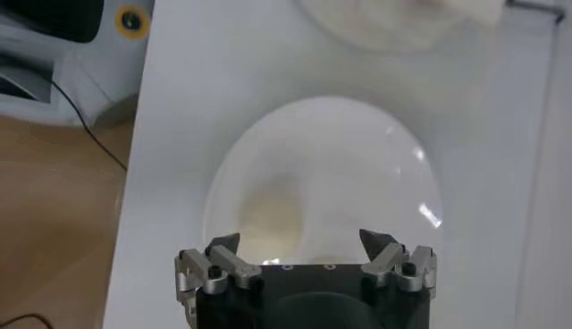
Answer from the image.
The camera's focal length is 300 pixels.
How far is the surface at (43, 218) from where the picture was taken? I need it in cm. 93.7 centimetres from the camera.
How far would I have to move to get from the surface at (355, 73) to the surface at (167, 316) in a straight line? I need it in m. That's roughly 0.378 metres.
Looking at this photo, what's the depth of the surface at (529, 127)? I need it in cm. Estimated at 46.4 centimetres.
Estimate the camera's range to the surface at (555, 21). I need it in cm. It's about 47.0 centimetres away.
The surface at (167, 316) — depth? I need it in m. Estimated at 0.340 metres.
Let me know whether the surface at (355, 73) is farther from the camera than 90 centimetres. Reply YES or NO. NO
